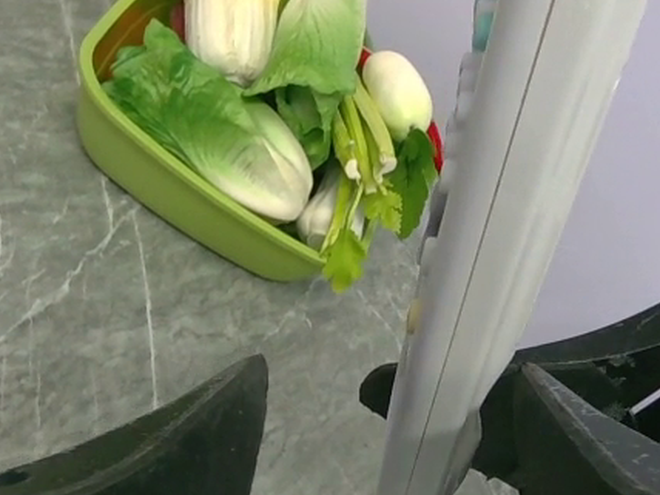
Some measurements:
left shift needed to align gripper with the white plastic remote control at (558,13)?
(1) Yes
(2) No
(2)
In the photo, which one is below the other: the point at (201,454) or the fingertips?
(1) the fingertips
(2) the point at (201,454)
(2)
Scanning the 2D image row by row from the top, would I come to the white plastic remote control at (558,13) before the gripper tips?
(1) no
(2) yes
(2)
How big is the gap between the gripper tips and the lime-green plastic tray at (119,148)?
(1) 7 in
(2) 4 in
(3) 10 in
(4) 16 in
(4)
